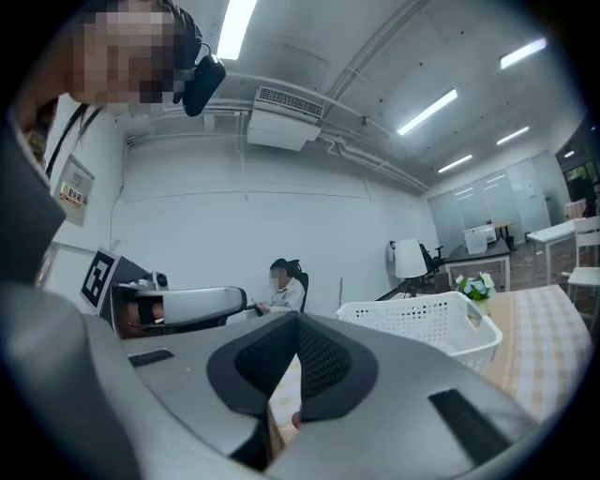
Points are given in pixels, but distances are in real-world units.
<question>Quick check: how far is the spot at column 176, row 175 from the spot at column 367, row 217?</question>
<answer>3.22 meters.</answer>
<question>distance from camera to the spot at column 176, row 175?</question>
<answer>1.38 meters.</answer>
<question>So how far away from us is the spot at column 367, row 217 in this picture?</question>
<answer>2.63 meters.</answer>
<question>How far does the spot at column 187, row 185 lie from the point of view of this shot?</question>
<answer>1.43 meters.</answer>
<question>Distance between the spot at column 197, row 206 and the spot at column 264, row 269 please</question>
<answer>1.12 meters.</answer>
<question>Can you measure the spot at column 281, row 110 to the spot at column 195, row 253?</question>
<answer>1.96 meters.</answer>
